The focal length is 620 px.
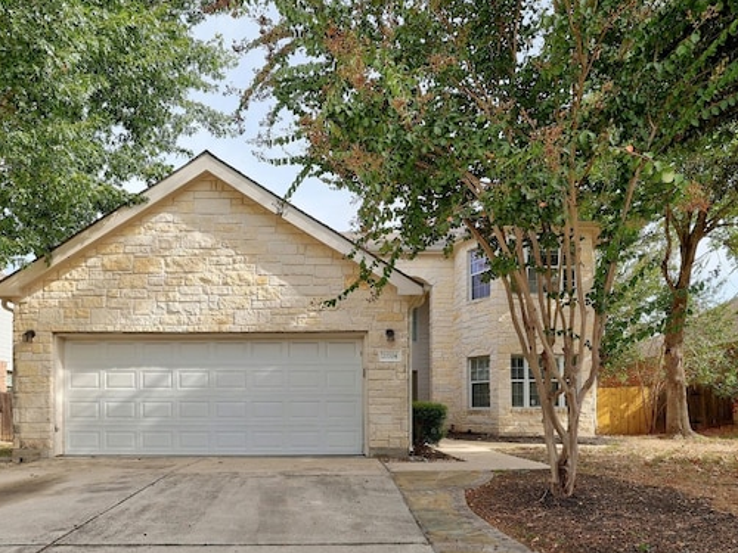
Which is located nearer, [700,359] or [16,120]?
[16,120]

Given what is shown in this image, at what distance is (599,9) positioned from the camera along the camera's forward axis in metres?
6.14

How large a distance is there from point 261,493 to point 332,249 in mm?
4924

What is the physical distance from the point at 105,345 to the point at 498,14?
8704 mm

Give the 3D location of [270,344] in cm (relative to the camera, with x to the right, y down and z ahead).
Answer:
(-184, 127, 1142)

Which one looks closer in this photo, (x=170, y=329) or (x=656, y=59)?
(x=656, y=59)

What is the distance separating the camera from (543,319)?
7.19 metres

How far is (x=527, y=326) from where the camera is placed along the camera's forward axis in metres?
7.37

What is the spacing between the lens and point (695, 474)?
388 inches

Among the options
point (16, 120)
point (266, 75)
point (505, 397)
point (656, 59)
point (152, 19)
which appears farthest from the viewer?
point (505, 397)

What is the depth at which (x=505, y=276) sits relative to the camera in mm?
7168

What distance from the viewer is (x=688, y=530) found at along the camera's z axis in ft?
19.1

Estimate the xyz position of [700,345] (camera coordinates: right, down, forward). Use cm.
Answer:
(974, 205, 1885)

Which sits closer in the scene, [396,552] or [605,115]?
[396,552]

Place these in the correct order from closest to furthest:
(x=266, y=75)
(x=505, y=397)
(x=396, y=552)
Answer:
1. (x=396, y=552)
2. (x=266, y=75)
3. (x=505, y=397)

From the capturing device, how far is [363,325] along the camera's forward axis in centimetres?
1123

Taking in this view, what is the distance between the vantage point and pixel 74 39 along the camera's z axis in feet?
29.4

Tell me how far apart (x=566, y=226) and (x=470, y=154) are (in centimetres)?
138

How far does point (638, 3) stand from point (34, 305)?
10.5 metres

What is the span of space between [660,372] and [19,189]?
17440 mm

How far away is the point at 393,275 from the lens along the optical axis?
1119cm

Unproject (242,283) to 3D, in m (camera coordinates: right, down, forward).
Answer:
(-2.33, 0.14, 11.25)

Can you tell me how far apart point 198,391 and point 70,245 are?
3.56m
